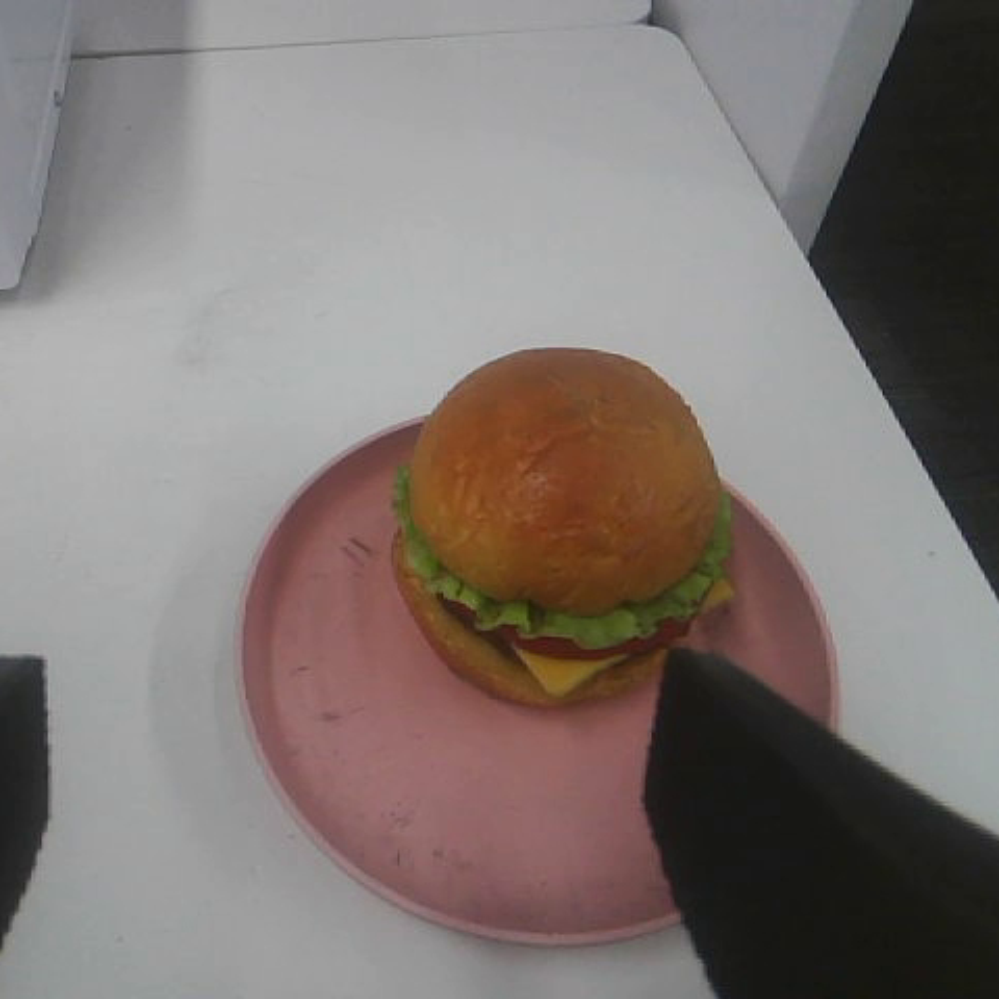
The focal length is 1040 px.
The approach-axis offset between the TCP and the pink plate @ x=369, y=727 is 20.2 centimeters.
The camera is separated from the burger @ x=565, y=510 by 30.5 centimeters.
